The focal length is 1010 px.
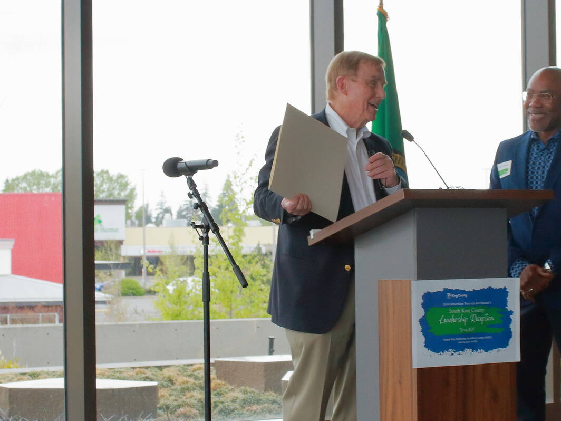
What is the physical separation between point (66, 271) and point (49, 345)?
1.17 ft

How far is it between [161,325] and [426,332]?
254cm

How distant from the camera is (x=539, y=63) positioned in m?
5.58

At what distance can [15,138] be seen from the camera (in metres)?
4.80

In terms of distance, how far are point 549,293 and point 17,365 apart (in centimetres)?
255

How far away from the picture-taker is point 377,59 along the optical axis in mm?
3192

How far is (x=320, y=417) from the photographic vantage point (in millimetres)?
3179

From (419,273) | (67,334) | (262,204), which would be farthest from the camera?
(67,334)

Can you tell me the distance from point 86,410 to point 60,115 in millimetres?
1371

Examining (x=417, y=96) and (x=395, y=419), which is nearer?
(x=395, y=419)

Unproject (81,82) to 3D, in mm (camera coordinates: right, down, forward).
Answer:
(-897, -580, 4737)

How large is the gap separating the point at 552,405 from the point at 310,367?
2664 millimetres

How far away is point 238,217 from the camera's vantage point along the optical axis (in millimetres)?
5184

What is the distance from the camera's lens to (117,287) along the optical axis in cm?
491

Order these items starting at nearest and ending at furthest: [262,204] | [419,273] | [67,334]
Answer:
[419,273], [262,204], [67,334]

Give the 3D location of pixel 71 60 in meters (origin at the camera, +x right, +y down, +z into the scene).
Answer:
(-0.95, -0.69, 4.79)

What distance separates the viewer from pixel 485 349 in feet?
8.95

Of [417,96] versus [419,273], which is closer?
[419,273]

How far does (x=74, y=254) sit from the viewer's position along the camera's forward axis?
4757 millimetres

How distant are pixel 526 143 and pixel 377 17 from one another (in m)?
1.80

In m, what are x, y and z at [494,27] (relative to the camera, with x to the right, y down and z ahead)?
(1.20, -1.03, 5.64)

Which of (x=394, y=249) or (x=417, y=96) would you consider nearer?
(x=394, y=249)

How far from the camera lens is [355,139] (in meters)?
3.26
